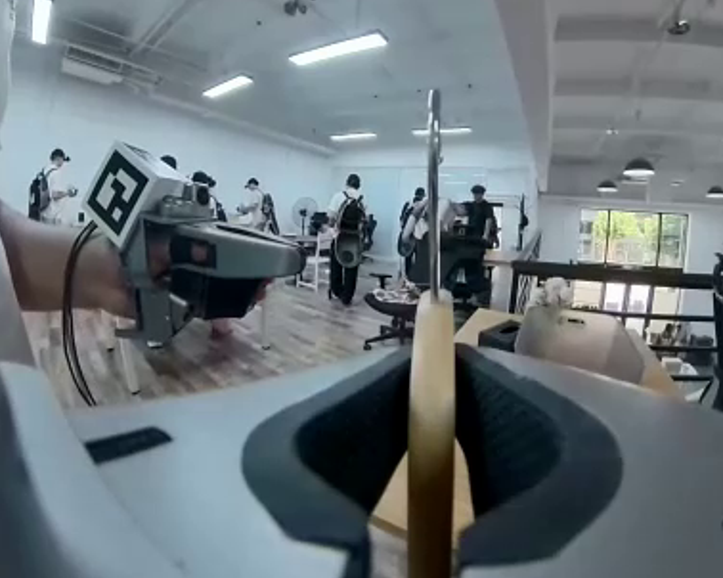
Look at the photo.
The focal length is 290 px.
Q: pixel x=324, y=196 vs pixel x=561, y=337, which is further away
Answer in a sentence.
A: In terms of distance to the camera, between pixel x=324, y=196 and pixel x=561, y=337 the larger belongs to pixel x=324, y=196.
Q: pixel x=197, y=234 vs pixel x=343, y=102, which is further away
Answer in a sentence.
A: In terms of distance to the camera, between pixel x=197, y=234 and pixel x=343, y=102 the larger belongs to pixel x=343, y=102.
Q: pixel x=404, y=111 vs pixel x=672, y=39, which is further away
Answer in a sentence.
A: In terms of distance to the camera, between pixel x=404, y=111 and pixel x=672, y=39 the larger belongs to pixel x=404, y=111.
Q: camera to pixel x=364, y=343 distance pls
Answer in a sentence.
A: From the viewpoint of this photo, pixel x=364, y=343 is 2.79 m away.
